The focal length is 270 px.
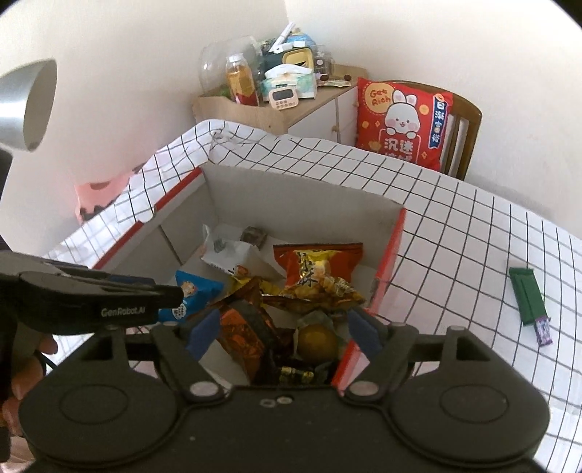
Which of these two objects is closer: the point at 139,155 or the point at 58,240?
the point at 58,240

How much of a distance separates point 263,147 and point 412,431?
1.901 ft

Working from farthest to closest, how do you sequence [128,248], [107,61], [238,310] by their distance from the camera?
[107,61], [128,248], [238,310]

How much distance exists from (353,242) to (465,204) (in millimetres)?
240

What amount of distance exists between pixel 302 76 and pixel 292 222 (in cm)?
56.6

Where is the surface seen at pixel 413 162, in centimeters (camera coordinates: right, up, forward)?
(45.8, 31.0, 86.5)

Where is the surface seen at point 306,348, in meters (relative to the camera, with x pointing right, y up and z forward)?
(0.019, -0.096, 0.246)

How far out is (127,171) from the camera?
24.90 inches

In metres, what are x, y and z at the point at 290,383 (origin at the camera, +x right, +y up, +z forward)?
(0.003, -0.112, 0.206)

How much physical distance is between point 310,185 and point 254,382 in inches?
8.27

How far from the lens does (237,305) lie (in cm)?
25.0

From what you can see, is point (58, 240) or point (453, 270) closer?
point (453, 270)

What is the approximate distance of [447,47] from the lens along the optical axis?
61.9 cm

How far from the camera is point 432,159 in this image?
0.849 m

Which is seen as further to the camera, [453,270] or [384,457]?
[453,270]

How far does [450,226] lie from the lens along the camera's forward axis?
1.153 ft

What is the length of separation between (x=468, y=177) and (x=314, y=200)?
38.56 inches

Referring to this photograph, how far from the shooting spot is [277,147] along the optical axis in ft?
1.830

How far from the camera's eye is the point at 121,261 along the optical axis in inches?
10.88

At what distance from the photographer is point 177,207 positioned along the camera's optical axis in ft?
1.094

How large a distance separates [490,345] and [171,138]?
865mm

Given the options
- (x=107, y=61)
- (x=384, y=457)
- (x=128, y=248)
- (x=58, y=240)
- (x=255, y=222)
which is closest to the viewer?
(x=384, y=457)

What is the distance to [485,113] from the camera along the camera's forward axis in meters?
0.701
